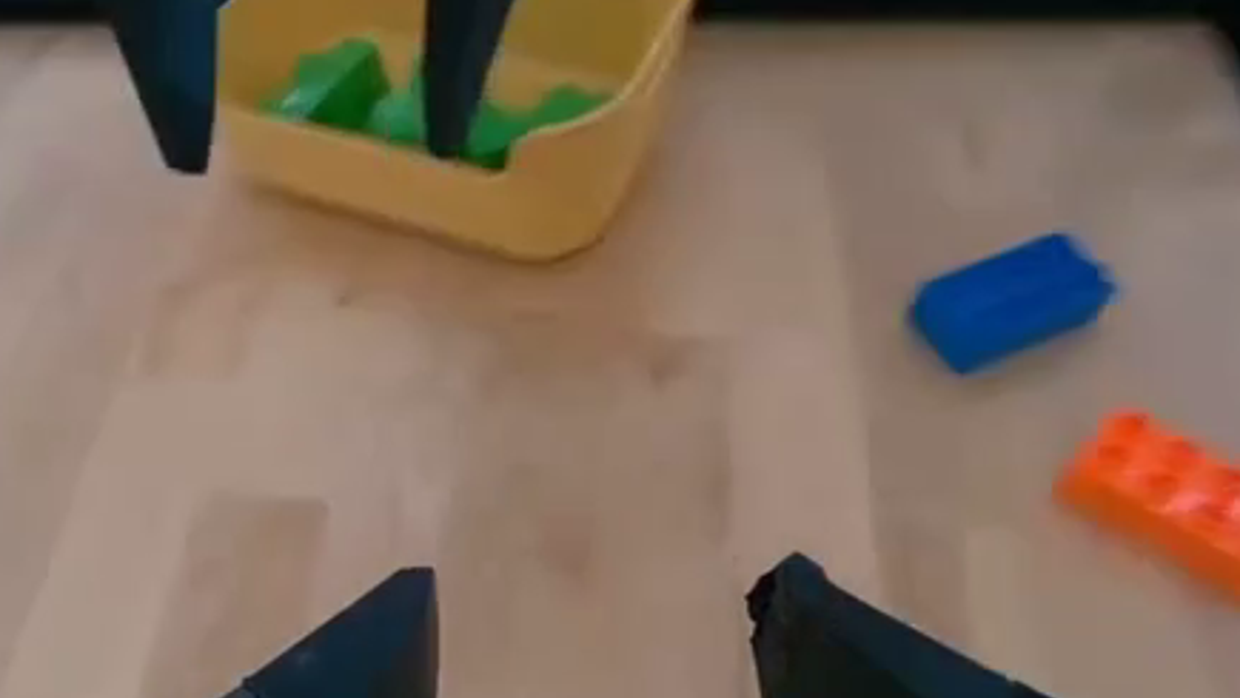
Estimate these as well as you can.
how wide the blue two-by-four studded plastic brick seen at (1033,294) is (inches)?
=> 1.4 in.
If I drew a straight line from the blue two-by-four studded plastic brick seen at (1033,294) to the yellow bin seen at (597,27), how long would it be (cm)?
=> 21.8 cm.
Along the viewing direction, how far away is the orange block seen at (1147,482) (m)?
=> 0.290 m.
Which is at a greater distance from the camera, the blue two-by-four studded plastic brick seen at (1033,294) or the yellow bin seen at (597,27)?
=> The yellow bin.
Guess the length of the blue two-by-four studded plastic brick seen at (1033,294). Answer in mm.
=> 67 mm.
